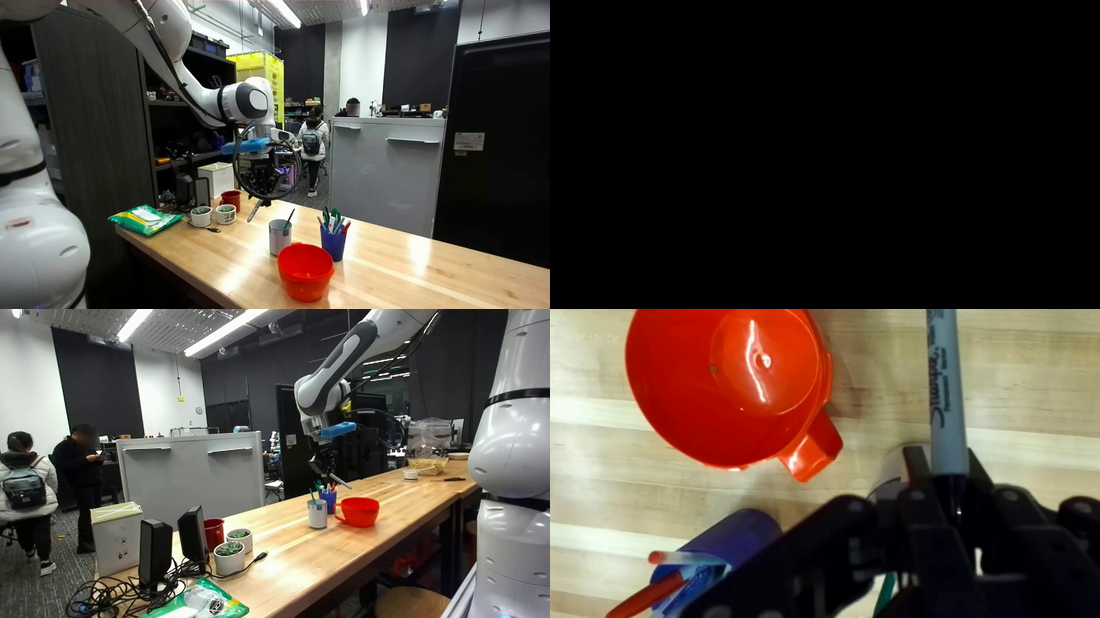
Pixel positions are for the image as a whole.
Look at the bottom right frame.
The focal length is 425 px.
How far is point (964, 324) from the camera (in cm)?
32.6
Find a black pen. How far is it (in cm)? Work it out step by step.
Pixel: (947, 362)
Edge pixels: (930, 406), (963, 403)
Size in the image = √((963 - 930)² + (406 - 403)²) = 33 px
Physical size ≈ 1.3 cm
Depth = focal length · physical size / size in the image = 425 · 1.3 / 33 = 16.7 cm
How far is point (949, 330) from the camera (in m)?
0.172
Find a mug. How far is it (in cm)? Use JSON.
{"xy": [671, 367], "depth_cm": 32.2}
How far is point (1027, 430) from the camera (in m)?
0.338
